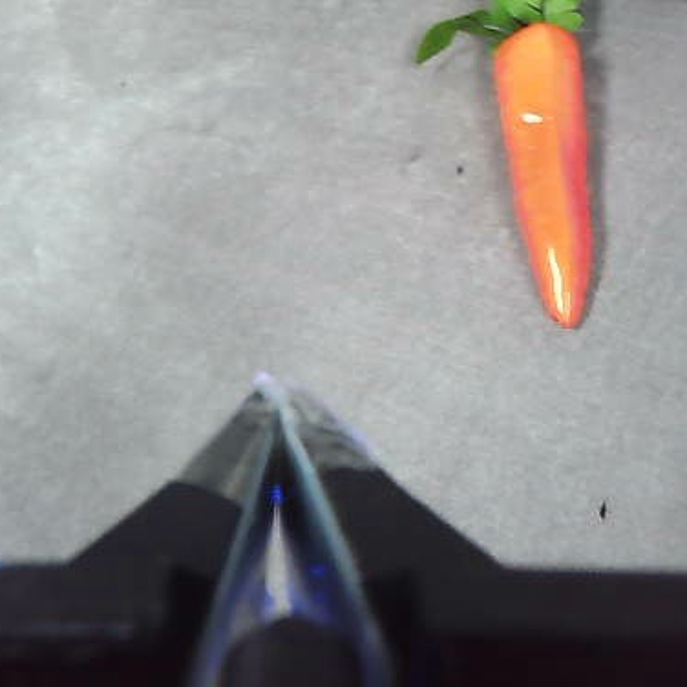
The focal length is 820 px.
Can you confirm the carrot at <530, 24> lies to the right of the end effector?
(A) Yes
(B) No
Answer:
A
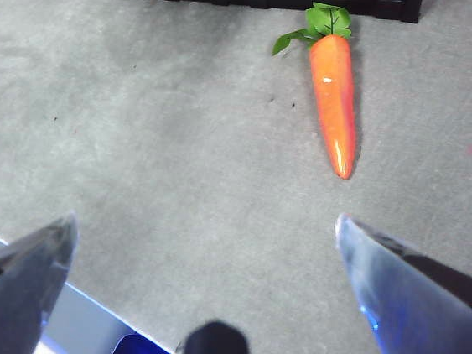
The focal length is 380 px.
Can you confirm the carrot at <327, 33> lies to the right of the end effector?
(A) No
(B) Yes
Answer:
B
